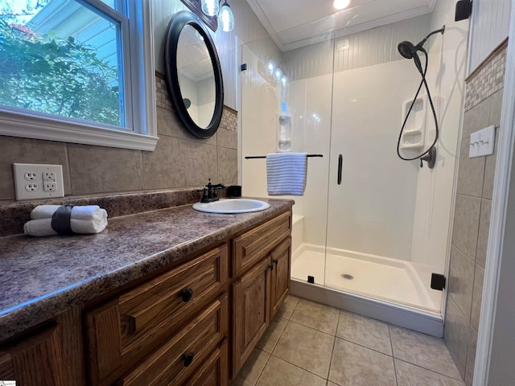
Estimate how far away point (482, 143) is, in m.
0.967
